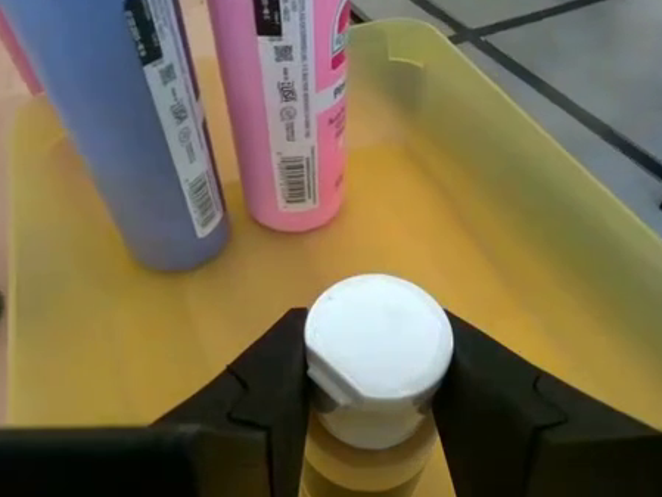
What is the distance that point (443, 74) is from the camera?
225 millimetres

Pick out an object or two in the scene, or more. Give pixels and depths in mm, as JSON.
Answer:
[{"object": "pink bottle", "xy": [288, 89], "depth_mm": 167}, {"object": "purple bottle", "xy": [131, 120], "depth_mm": 153}, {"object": "yellow tray", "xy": [566, 208], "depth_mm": 178}, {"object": "small yellow bottle", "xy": [366, 444], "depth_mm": 90}]

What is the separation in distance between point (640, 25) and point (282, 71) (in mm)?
2431

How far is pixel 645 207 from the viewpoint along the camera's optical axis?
137.3 cm

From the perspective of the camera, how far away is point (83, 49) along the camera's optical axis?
0.132 metres

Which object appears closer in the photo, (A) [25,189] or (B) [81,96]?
(B) [81,96]

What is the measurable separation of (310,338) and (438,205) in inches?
6.76

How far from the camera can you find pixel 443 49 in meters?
0.220

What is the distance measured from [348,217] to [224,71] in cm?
9.4

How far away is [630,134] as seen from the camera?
157.3cm

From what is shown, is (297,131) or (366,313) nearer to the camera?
(366,313)

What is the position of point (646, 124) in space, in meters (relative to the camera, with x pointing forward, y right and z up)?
(1.605, 1.060, 0.416)

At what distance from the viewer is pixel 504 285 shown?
213 mm

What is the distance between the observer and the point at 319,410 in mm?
89

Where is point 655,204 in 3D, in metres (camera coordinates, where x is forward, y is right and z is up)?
(1.380, 0.936, 0.128)

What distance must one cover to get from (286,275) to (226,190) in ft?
0.204

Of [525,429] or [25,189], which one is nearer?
[525,429]

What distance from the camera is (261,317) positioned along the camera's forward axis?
0.670 feet
